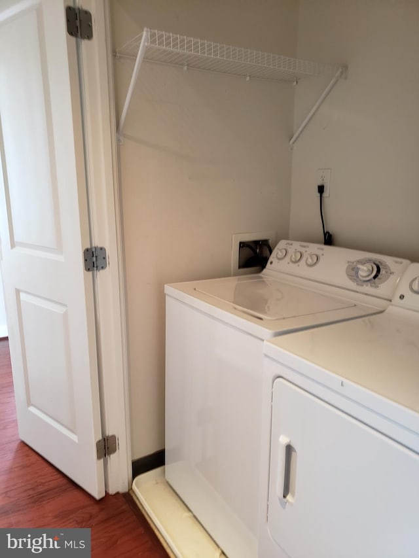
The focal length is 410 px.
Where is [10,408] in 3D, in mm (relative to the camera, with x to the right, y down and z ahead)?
(-1177, 768, 2422)

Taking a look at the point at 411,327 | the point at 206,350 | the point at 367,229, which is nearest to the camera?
the point at 411,327

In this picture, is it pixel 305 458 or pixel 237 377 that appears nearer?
pixel 305 458

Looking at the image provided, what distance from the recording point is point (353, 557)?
0.88 meters

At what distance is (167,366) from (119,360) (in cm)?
20

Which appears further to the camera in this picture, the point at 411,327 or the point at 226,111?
the point at 226,111

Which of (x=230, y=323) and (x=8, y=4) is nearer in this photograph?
(x=230, y=323)

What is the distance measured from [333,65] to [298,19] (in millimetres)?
349

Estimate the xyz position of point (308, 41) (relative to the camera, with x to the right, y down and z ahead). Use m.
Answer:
(0.44, -1.07, 1.85)

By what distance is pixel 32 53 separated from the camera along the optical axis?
151 centimetres

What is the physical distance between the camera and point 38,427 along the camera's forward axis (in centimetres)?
197

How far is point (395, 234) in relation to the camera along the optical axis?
5.21ft

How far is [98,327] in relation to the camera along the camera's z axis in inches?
63.7

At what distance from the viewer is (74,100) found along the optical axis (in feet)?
4.63

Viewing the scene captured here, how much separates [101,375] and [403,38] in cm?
171

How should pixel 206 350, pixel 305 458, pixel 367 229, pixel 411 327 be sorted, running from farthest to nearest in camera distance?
pixel 367 229
pixel 206 350
pixel 411 327
pixel 305 458

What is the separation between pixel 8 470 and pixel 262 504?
135cm

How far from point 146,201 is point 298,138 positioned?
32.9 inches

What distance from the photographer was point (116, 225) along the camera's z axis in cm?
156

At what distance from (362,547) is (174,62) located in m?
1.67

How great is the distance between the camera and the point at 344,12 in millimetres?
1656

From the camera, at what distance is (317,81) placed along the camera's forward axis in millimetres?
1834

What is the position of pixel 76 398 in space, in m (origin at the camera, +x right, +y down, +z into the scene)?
(-0.56, 0.50, 1.72)
